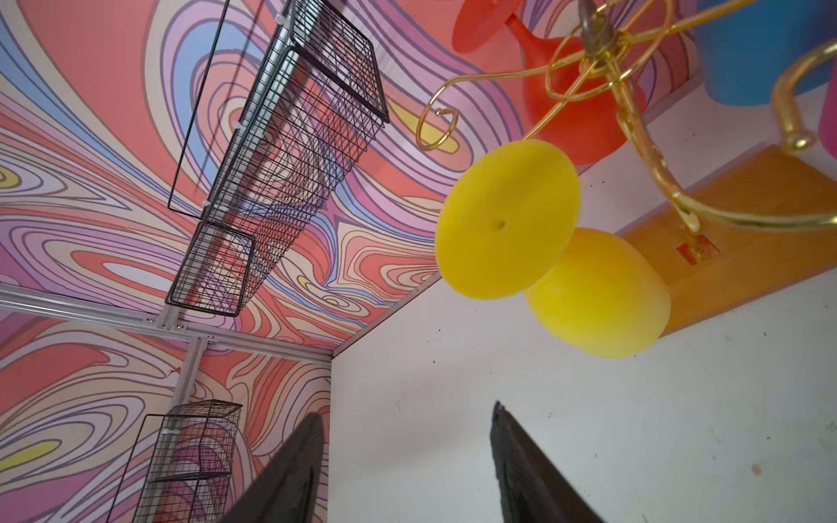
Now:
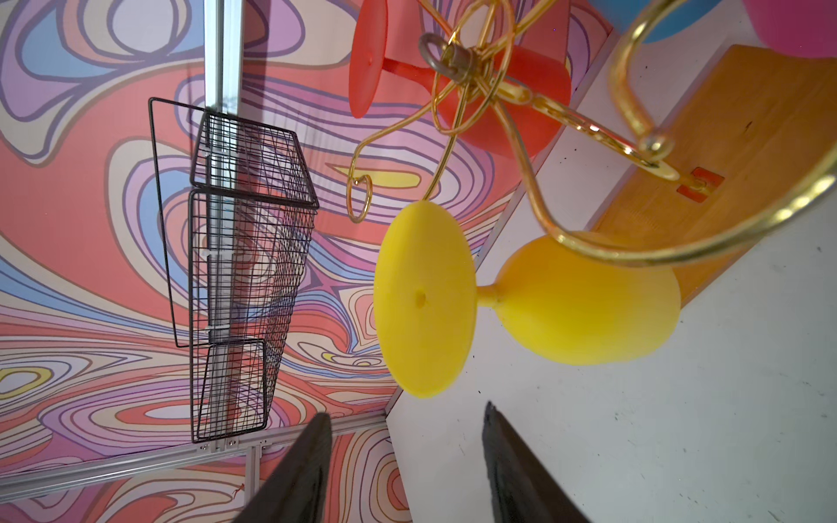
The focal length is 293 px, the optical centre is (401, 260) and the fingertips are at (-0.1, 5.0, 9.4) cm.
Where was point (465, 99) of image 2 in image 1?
[587, 73]
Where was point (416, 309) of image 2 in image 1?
[490, 232]
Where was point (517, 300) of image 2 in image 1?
[559, 269]
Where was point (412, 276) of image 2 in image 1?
[499, 203]
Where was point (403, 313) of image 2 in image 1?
[474, 231]
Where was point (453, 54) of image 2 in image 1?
[602, 26]
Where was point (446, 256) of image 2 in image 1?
[548, 195]
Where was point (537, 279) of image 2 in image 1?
[581, 259]
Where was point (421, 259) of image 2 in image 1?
[517, 191]
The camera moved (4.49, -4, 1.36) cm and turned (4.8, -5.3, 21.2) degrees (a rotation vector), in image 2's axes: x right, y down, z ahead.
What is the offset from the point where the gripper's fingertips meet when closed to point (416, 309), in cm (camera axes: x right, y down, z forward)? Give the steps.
Match in image 1: (490, 232)
Lens distortion: small
Corrected for the turn = (490, 232) rotated by (-4.8, 5.3, -21.2) degrees = (507, 220)
Disparity in x = 507 - 416 = 91 px
Pixels from centre = 507 - 401 = 106 px
Depth = (focal length * move right - pixels from centre * move ahead) / disparity = (293 * 4.49 - 106 * 1.36) / 91 = (1315.57 - 144.16) / 91 = 1171.41 / 91 = 12.9 cm
Right of the camera ≈ 0.7 cm
Down from the camera ≈ 2.0 cm
Offset = (right, down, depth) - fingertips = (0.7, 2.0, 12.9) - (-0.1, 5.0, 9.4) = (0.8, -3.0, 3.5) cm
Between the fingers? no
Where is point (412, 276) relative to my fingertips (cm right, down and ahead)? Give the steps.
Match in image 1: (499, 203)
Lens distortion: small
Corrected for the turn = (499, 203) rotated by (-4.8, 5.3, -21.2) degrees = (504, 189)
Disparity in x = 504 - 412 = 92 px
Pixels from centre = 504 - 401 = 103 px
Depth = (focal length * move right - pixels from centre * move ahead) / disparity = (293 * 4.49 - 103 * 1.36) / 92 = (1315.57 - 140.08) / 92 = 1175.49 / 92 = 12.8 cm
Right of the camera = (x - centre x) * depth / focal length = (412 - 401) * 12.8 / 293 = 0.5 cm
Down from the camera = (y - centre y) * depth / focal length = (276 - 260) * 12.8 / 293 = 0.7 cm
Offset = (right, down, depth) - fingertips = (0.5, 0.7, 12.8) - (-0.1, 5.0, 9.4) = (0.6, -4.3, 3.4) cm
Between the fingers? no
